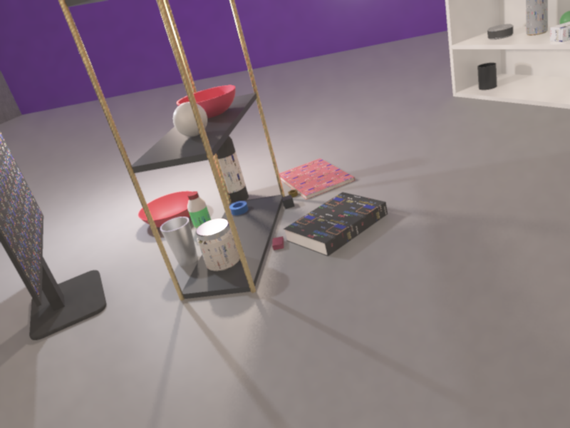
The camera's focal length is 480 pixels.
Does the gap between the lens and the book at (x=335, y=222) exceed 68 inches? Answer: no
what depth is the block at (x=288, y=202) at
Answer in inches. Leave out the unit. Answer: 52.5
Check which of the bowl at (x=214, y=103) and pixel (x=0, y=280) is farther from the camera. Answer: pixel (x=0, y=280)
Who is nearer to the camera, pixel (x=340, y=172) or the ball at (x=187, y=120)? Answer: ball at (x=187, y=120)
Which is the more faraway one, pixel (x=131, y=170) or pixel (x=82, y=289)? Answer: pixel (x=82, y=289)
